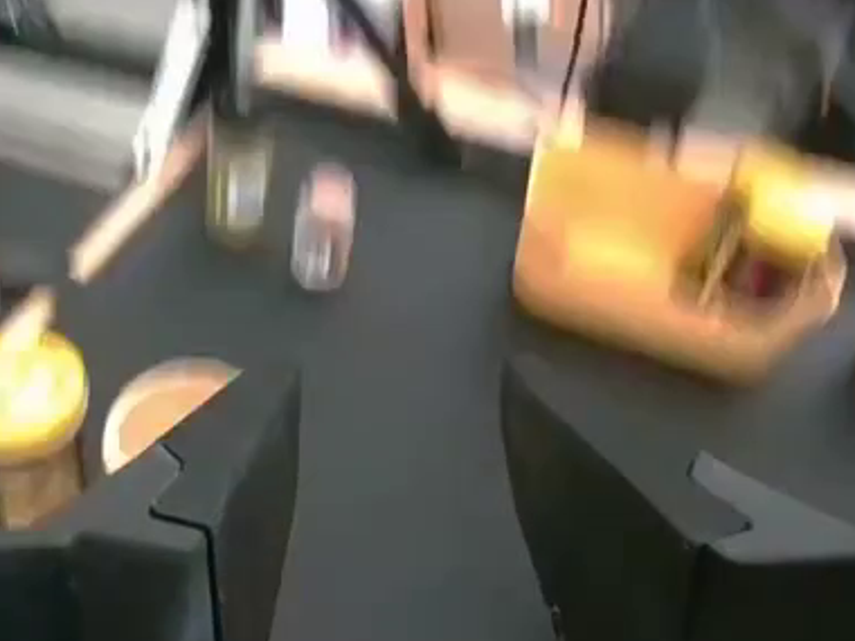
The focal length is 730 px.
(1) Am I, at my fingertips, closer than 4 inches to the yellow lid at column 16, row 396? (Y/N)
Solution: N
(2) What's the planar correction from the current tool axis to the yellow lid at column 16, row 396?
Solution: left 5.0 inches / down 3.4 inches
